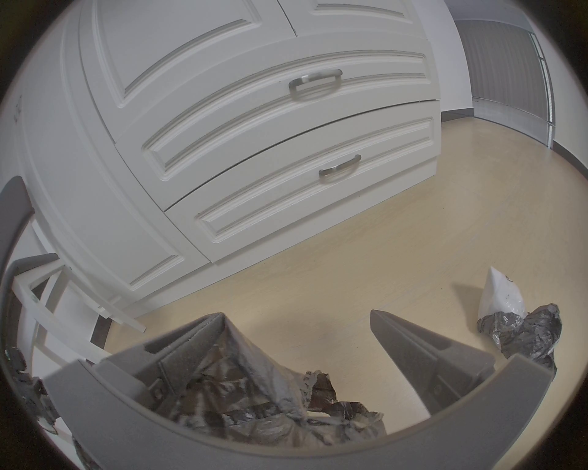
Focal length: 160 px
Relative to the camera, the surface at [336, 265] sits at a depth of 14.1 inches.
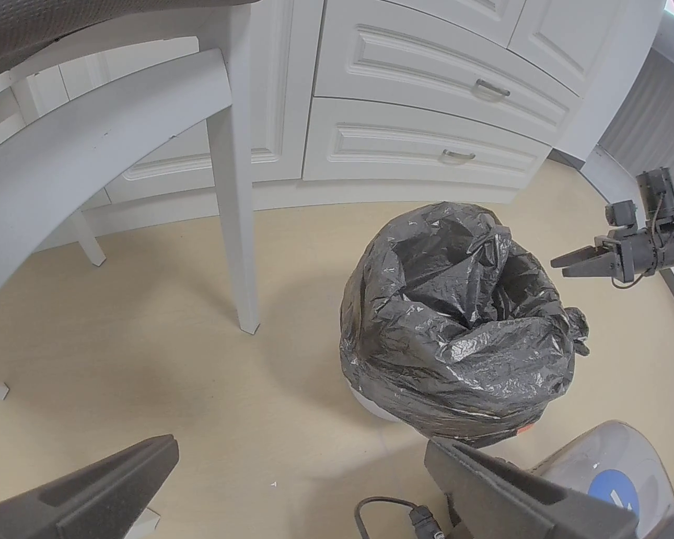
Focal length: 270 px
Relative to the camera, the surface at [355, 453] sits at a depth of 13.3 inches.
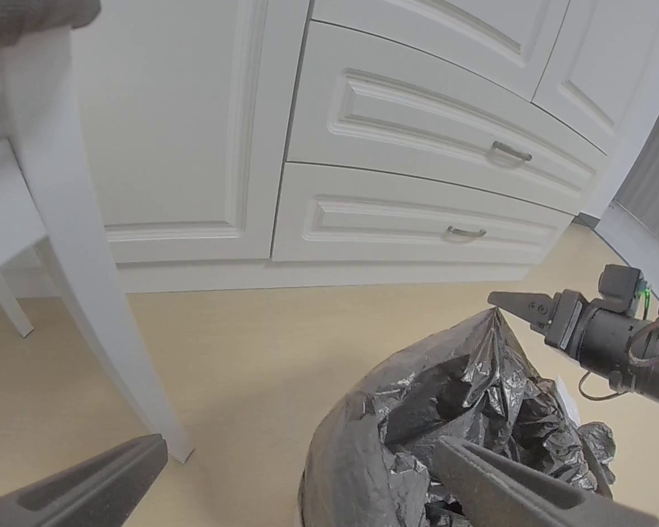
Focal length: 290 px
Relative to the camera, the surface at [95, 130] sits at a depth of 11.0 inches.
